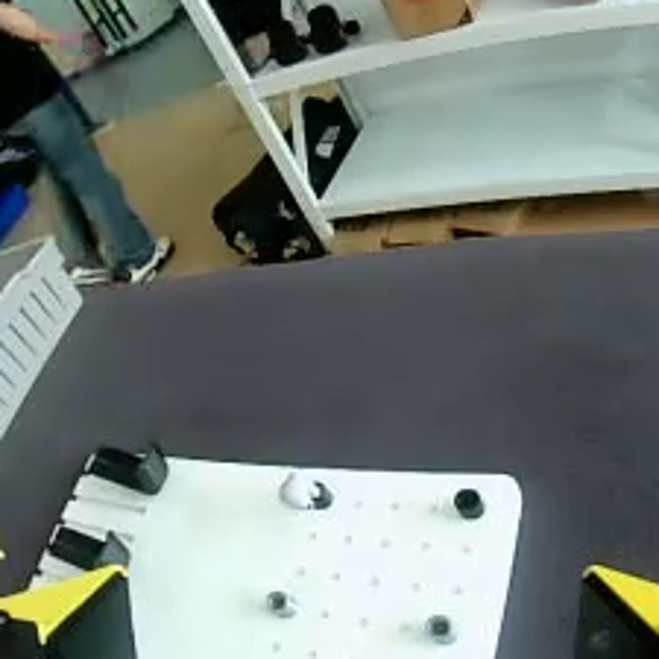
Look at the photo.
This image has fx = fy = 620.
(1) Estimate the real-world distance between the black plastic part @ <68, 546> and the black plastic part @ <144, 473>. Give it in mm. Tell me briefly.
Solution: Close to 68 mm.
